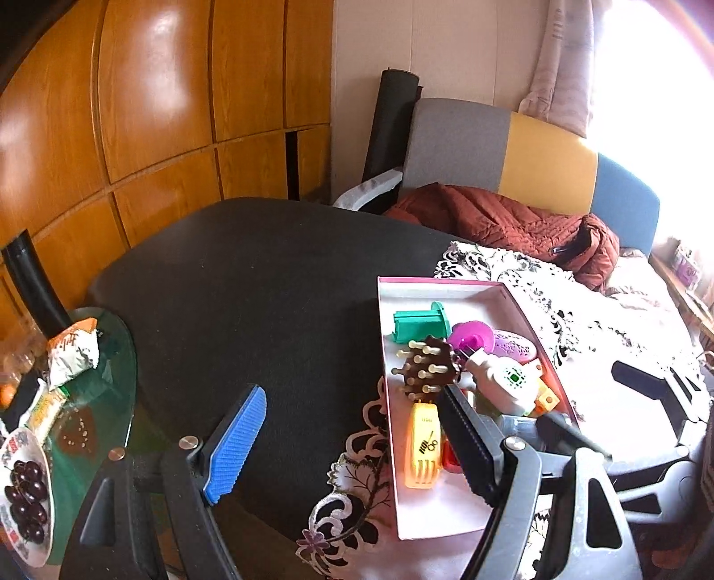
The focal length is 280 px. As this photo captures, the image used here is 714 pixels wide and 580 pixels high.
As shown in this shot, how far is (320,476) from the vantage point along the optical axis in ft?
0.64

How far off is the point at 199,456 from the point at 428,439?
16.9 centimetres

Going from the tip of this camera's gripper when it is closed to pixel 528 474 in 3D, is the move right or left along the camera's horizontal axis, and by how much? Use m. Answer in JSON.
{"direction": "right", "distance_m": 0.050}

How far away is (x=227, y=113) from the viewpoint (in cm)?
67.7

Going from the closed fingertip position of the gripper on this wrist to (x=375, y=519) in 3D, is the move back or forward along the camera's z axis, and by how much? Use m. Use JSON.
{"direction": "forward", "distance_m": 0.036}

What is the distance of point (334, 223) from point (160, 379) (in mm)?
434

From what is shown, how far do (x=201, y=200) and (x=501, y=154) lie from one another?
106.2 cm

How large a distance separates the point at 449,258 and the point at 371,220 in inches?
7.79

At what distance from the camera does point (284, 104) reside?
87.9cm

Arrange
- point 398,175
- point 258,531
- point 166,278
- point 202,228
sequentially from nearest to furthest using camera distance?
point 258,531 → point 166,278 → point 202,228 → point 398,175

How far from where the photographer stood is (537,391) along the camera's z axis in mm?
203

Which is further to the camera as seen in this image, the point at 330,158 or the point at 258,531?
the point at 330,158

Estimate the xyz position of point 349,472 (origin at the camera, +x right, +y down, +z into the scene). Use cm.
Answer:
(-0.1, 13.1, 19.6)

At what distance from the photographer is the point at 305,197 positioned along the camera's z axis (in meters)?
1.24

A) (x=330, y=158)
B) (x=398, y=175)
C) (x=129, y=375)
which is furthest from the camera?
(x=330, y=158)

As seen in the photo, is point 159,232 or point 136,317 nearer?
point 136,317

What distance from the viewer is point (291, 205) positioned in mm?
633

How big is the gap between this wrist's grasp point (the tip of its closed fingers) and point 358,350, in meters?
0.17

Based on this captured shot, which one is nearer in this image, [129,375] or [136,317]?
[129,375]

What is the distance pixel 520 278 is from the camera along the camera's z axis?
1.344ft

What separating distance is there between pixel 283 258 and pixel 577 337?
491 millimetres

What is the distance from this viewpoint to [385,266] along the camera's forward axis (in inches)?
16.91

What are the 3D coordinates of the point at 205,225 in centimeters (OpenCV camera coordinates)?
(-34.9, -20.7, 56.8)

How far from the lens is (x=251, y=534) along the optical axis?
15.7 cm

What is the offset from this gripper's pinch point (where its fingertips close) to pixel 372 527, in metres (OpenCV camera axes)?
(0.017, 0.130, 0.031)

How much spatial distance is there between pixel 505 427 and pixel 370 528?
13.2 centimetres

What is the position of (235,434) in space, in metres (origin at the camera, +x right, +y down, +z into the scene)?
(-0.040, 0.043, 0.083)
